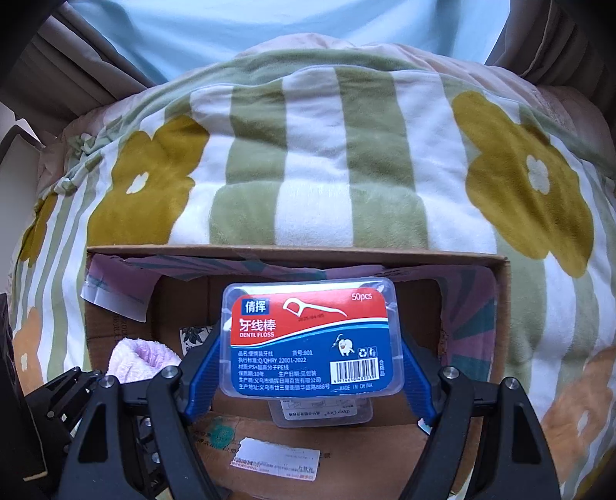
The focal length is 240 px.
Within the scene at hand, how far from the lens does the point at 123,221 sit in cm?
25.3

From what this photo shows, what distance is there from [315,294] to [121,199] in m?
0.35

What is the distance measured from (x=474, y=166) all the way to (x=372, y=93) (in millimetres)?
145

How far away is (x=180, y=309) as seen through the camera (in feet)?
0.71

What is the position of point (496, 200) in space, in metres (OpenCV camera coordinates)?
(0.198, -0.059, 0.183)

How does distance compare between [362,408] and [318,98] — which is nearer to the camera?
[362,408]

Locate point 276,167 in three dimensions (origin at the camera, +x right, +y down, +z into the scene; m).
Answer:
(-0.033, -0.096, 0.240)

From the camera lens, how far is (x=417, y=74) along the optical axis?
0.703ft

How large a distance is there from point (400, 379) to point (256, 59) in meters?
0.39

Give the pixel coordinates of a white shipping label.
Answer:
(275, 464)

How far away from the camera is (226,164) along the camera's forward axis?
0.25 metres

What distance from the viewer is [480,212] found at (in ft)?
0.60

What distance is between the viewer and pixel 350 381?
0.257 ft

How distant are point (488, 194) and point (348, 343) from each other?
22.5 cm

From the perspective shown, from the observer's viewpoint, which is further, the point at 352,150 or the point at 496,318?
the point at 352,150

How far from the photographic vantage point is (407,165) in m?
0.21

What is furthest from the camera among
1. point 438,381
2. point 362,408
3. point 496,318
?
point 362,408

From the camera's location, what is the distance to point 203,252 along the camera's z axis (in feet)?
0.41
